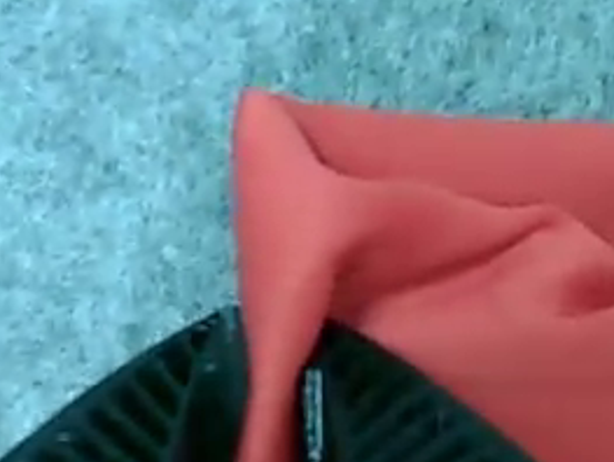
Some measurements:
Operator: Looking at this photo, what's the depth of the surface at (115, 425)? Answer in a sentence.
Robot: From the viewpoint of this photo, the surface at (115, 425) is 107 mm away.
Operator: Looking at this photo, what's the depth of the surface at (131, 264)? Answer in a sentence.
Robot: From the viewpoint of this photo, the surface at (131, 264) is 140 mm away.
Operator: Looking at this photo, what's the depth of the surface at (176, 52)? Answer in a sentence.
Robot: From the viewpoint of this photo, the surface at (176, 52) is 137 mm away.
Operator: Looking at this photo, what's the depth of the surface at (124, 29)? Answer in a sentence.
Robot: From the viewpoint of this photo, the surface at (124, 29) is 135 mm away.
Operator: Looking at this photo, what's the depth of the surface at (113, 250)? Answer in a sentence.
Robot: From the viewpoint of this photo, the surface at (113, 250) is 139 mm away.
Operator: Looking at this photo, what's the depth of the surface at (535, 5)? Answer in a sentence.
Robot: From the viewpoint of this photo, the surface at (535, 5) is 146 mm away.
